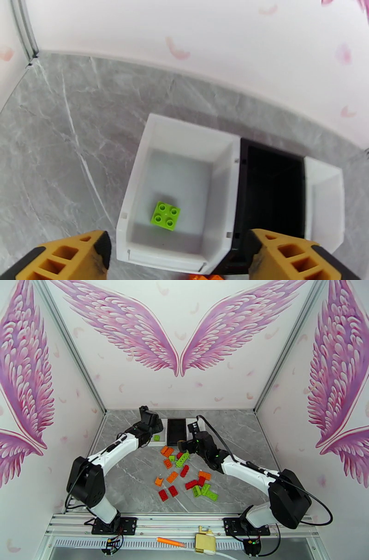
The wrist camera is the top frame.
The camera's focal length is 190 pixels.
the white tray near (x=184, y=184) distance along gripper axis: 17 cm
